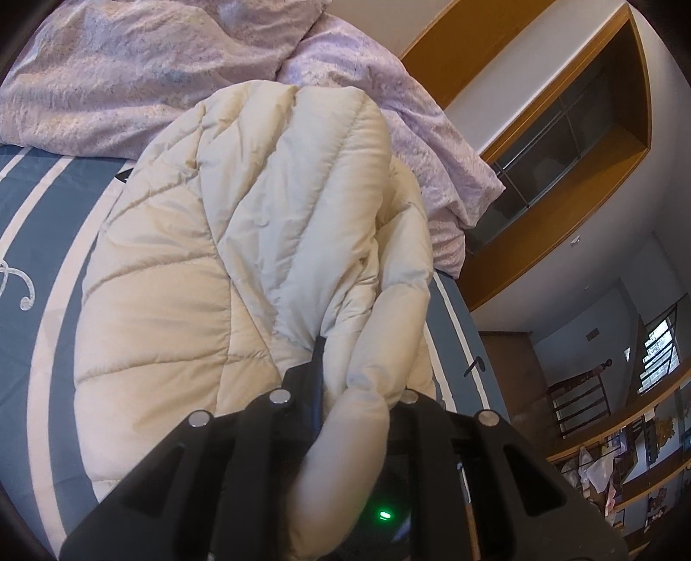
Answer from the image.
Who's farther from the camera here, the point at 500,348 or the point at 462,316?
The point at 500,348 is more distant.
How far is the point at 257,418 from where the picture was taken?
Depth: 2.6 inches.
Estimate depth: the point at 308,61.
Its depth is about 11.5 inches.
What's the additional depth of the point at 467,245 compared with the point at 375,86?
By about 47.1 inches.
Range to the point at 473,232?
Estimated at 56.3 inches.
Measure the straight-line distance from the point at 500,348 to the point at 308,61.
Close to 125.9 inches.
